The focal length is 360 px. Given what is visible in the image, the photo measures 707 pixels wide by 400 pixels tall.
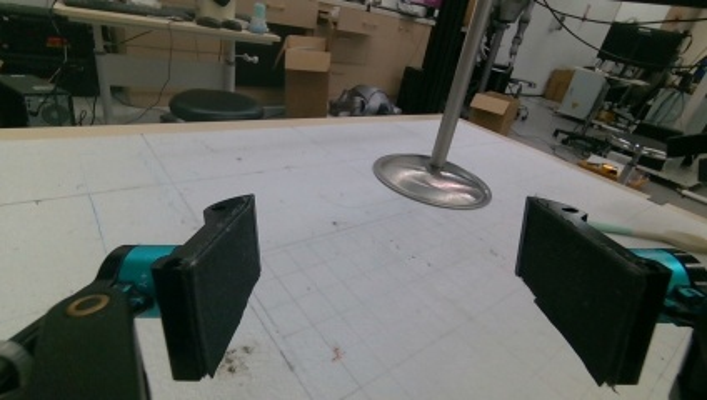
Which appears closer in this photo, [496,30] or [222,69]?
[222,69]

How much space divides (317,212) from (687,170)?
3891mm

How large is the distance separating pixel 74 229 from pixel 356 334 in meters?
0.214

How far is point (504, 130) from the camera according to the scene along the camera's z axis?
2.959m

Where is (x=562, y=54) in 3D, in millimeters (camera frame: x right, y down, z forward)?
(2352, -1640, 4041)

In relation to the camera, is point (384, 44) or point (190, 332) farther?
point (384, 44)

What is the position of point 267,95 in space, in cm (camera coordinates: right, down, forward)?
(-63.0, -76.2, 264.7)

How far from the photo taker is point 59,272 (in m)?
0.221

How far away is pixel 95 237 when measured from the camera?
0.255 m

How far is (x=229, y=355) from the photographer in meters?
0.192

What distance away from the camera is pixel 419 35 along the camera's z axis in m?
3.280

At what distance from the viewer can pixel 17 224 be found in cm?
25.2

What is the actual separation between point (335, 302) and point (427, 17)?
145.40 inches

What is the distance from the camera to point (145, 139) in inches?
16.32

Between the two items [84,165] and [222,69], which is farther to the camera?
[222,69]

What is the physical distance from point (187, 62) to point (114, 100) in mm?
428

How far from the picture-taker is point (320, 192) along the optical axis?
14.69 inches

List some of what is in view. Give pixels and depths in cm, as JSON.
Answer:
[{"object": "metal stand", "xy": [431, 179], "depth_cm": 43.7}]
